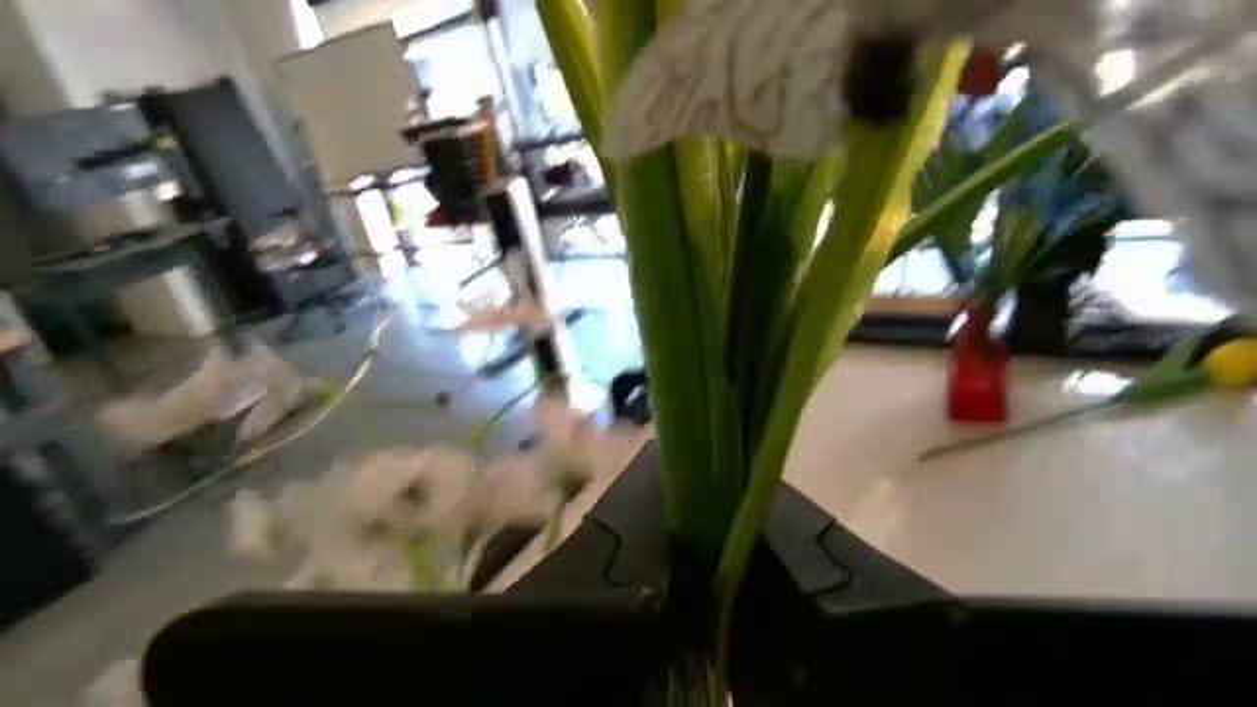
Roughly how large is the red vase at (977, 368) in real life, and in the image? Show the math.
Actual size ≈ 10.8 cm
Edges: (976, 420), (980, 305)
Size in the image = √((980 - 976)² + (420 - 305)²) = 115 px
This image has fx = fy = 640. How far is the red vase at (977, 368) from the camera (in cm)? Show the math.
Distance = focal length · actual size / size in the image = 640 · 10.8 / 115 = 60.1 cm
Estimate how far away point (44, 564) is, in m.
2.06
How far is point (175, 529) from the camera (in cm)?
233.5
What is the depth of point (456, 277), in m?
3.96
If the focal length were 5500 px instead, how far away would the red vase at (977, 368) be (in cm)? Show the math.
Distance = focal length · actual size / size in the image = 5500 · 10.8 / 115 = 516.5 cm
